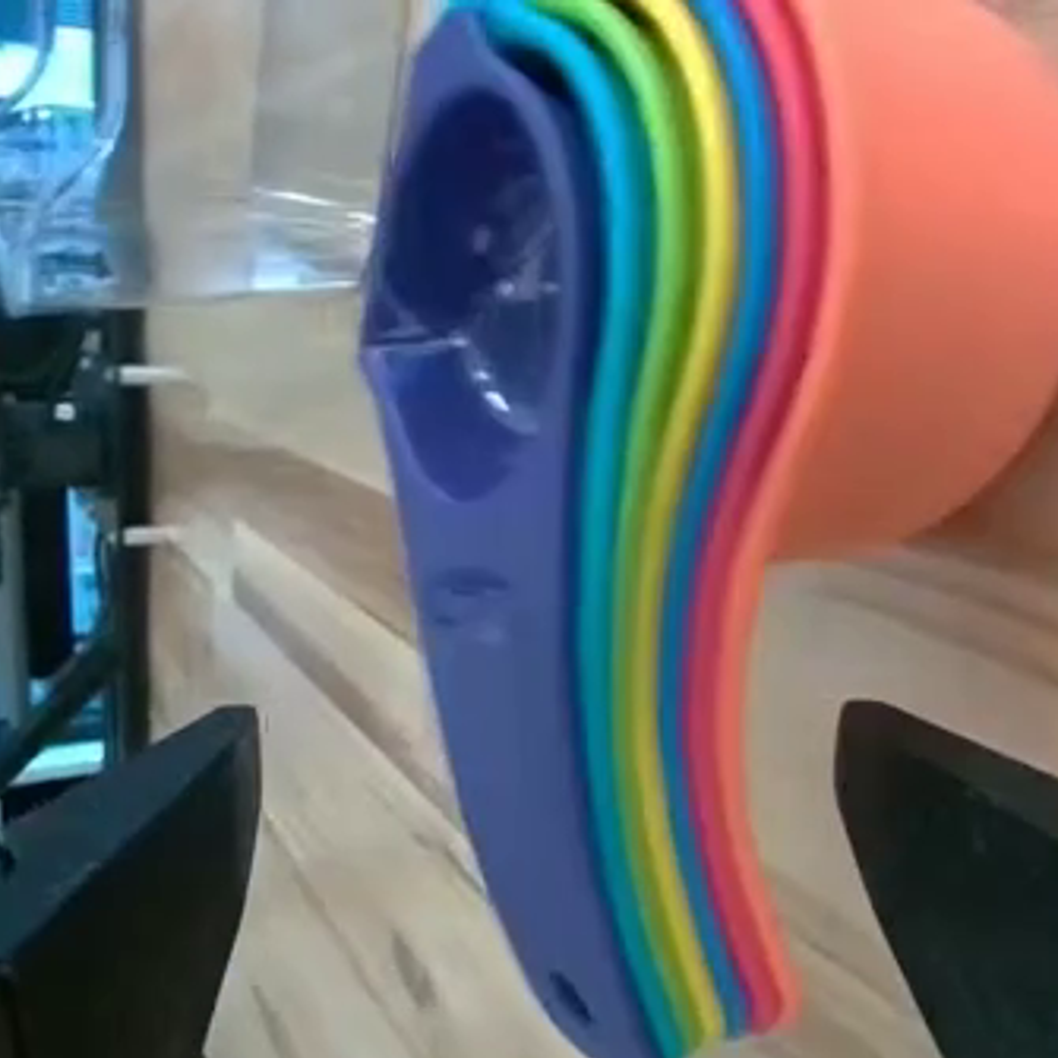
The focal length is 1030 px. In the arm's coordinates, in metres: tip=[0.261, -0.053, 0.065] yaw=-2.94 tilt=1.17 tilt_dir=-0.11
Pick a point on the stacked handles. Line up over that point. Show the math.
Stacked handles: at (617, 825)
Going straight down, the gripper lands at: (631, 737)
Offset right in the image ≈ -0.002 m
Offset up in the image ≈ -0.011 m
Image right, in the arm's axes = (cos(yaw), sin(yaw)) = (cos(-2.94), sin(-2.94)) = (-0.980, -0.200)
Image up, in the arm's axes = (-sin(yaw), cos(yaw)) = (0.200, -0.980)
Move = offset right * image right + offset up * image up = -0.002 * (-0.980, -0.200) + (-0.011) * (0.200, -0.980) = (0.000, 0.011) m
New position = tip + move = (0.261, -0.053) + (0.000, 0.011) = (0.261, -0.042) m
Distance to move = sqrt(0.000^2 + 0.011^2) = 0.011 m
Already lined up (within 0.02 m)? 0.011 < 0.02, so yes
